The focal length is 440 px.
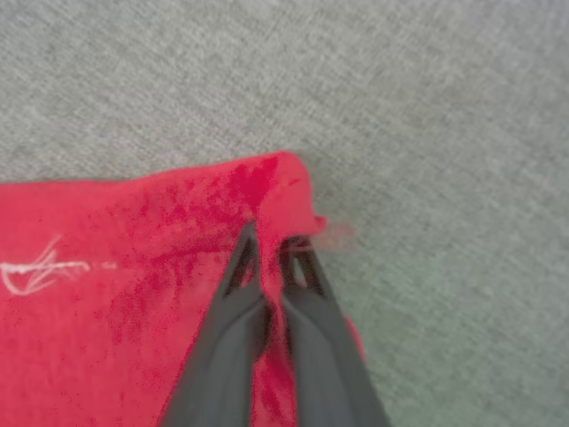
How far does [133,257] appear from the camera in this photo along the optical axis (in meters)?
0.100

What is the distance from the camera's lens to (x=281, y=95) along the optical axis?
0.342 feet

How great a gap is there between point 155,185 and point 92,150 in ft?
0.061

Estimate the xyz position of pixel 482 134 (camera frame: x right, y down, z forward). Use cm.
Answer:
(4.9, -2.0, 10.9)

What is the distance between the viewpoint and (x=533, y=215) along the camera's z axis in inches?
4.32

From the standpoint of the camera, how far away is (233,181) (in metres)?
0.099

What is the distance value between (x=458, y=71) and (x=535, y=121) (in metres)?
0.024

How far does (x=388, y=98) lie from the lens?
0.107 metres

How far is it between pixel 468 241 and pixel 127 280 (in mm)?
84

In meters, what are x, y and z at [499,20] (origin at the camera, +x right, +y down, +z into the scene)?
(0.055, -0.049, 0.110)

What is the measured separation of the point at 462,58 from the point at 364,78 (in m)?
0.026

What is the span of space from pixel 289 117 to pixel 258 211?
2.5cm

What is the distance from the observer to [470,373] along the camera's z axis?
0.109 m

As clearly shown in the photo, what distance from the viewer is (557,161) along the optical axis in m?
0.110

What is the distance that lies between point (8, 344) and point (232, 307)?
0.063 m

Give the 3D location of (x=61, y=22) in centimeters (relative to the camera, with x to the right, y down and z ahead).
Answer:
(-5.4, -4.7, 10.1)

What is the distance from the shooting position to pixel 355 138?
10.6 centimetres

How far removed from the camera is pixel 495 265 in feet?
0.357
